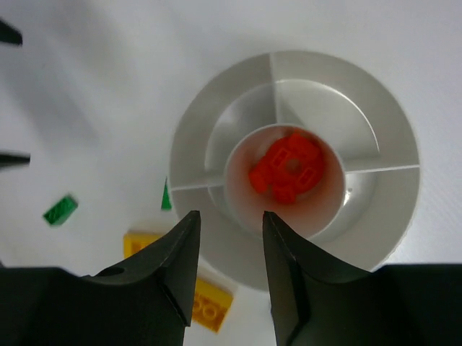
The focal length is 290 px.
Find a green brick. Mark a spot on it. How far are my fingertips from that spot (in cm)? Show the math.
Where the fingertips would meet: at (230, 217), depth ≈ 14.9 cm
Green brick: at (61, 210), depth ≈ 30.3 cm
Ahead = object depth - fingertip depth = 30.3 - 14.9 = 15.4 cm
Right of the fingertips ≈ -18.5 cm
Down from the fingertips ≈ 1.5 cm
Straight-line distance = √(ahead² + right² + down²) = √(15.4² + (-18.5)² + 1.5²) = 24.1 cm
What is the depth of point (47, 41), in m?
0.295
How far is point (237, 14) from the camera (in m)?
0.253
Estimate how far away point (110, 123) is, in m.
0.291
